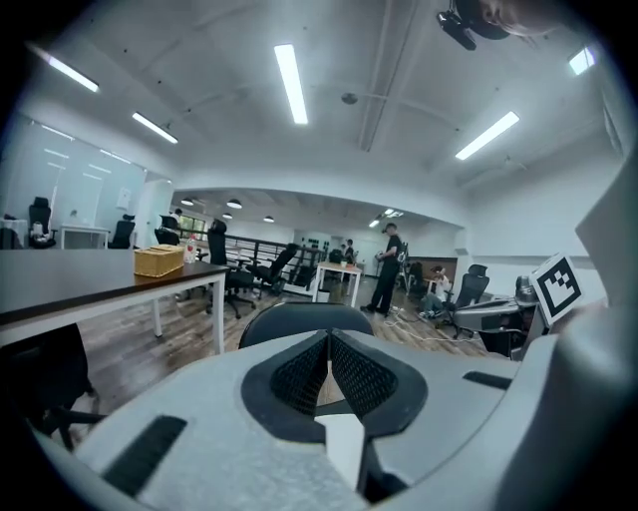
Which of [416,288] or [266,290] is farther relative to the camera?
[416,288]

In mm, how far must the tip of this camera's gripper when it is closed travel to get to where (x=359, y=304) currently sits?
3006

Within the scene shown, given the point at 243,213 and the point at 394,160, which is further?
the point at 243,213

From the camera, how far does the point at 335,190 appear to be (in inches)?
113.19

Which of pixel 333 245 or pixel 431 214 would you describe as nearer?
pixel 431 214

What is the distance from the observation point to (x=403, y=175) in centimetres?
277.8

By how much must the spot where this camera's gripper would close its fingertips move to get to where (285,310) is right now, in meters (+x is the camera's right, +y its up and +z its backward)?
(-0.110, -0.097, -0.281)

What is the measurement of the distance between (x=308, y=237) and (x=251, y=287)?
292.0 cm

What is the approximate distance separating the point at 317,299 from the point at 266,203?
4011mm

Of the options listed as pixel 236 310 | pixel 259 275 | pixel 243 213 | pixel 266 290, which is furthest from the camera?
pixel 243 213

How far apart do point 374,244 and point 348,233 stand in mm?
990

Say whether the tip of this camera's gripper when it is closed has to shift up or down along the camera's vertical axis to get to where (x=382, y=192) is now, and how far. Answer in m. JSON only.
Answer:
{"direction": "up", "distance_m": 1.350}

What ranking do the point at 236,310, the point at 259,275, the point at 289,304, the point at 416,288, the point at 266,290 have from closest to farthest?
1. the point at 289,304
2. the point at 236,310
3. the point at 259,275
4. the point at 266,290
5. the point at 416,288

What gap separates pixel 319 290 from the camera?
8.507 ft

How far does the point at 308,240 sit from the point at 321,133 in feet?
10.75

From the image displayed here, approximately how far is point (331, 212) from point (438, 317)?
4.30m

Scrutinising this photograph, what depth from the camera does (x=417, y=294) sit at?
3728 millimetres

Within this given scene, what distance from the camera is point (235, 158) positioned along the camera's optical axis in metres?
2.98

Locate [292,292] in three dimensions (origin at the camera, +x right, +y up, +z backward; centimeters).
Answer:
(-60.3, -73.5, -290.1)

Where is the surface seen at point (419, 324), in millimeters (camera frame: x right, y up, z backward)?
(1599, -1151, -2138)

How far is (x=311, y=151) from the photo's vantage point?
2870mm

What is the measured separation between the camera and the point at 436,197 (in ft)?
8.99

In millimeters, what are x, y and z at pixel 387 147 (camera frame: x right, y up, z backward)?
(1363, 2312, -2658)

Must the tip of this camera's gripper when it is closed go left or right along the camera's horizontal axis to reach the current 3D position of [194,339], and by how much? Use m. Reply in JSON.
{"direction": "left", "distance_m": 1.108}

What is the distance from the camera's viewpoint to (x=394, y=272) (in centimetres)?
237.6

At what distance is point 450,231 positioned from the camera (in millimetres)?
3388

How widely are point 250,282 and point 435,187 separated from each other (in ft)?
13.08
